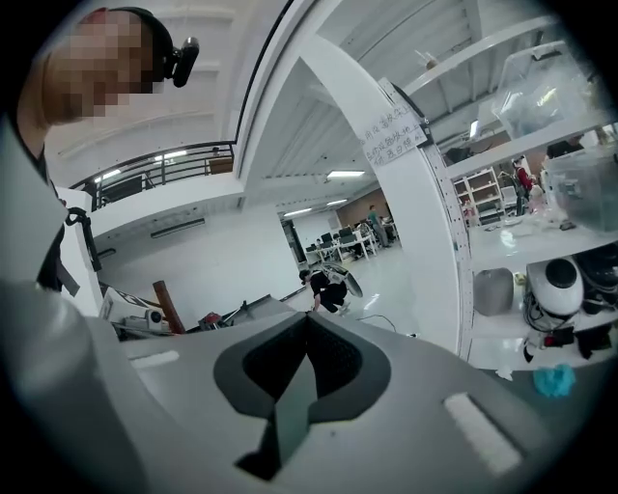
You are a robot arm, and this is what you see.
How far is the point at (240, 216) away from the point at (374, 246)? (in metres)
4.7 meters

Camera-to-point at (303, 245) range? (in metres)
4.8 meters

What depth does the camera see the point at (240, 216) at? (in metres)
4.0 meters

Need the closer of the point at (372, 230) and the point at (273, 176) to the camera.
the point at (273, 176)

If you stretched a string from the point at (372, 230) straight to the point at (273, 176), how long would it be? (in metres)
4.0 meters

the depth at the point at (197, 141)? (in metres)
2.8 meters

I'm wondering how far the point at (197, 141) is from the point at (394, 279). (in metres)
5.9 meters

